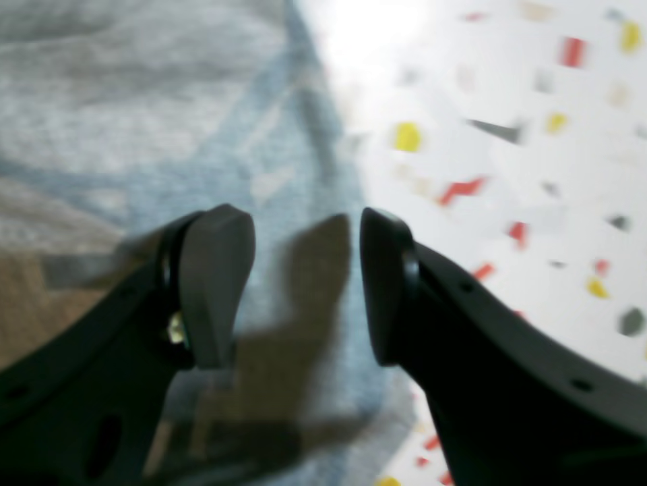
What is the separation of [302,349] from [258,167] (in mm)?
70

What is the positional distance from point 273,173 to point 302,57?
1.42 inches

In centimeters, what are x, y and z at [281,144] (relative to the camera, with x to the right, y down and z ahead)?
(-1.4, -3.1, 11.6)

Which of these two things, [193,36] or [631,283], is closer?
[193,36]

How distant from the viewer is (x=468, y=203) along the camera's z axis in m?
0.144

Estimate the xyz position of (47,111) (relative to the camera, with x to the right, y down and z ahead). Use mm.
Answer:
(-79, -38, 99)

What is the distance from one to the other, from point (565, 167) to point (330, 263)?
0.099 meters

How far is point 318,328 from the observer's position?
13.9 cm

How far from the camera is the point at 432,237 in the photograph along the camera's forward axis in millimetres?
143

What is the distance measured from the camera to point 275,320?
133mm

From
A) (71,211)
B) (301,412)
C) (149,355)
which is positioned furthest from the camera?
(301,412)

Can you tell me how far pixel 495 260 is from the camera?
0.501ft

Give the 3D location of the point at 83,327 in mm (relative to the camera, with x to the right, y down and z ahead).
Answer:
(-45, 16, 66)

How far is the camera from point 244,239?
10.5 cm

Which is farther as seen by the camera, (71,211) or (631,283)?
(631,283)

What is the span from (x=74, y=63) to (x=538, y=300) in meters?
0.187

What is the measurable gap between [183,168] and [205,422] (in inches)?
3.69

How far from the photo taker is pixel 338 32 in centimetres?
11.6

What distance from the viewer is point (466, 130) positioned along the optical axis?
0.448 feet

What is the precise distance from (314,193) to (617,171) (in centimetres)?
12.4

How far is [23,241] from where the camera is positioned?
10.5cm

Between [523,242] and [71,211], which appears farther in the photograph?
[523,242]

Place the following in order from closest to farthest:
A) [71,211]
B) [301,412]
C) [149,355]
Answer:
[149,355]
[71,211]
[301,412]
